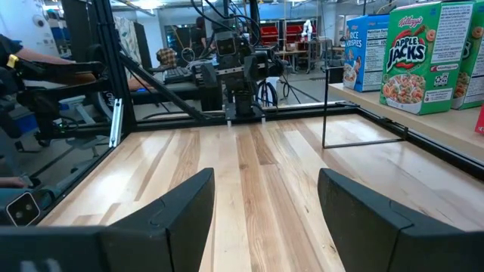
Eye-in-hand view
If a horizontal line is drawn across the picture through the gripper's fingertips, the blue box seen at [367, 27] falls above it.
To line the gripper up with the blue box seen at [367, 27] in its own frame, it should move 18.4 cm right and 8.5 cm up.
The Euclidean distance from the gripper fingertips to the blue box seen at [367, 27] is 38.8 cm.
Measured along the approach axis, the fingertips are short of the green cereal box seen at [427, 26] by 19.3 cm.
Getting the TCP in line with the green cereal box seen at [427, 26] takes 18.6 cm right and 7.7 cm up.
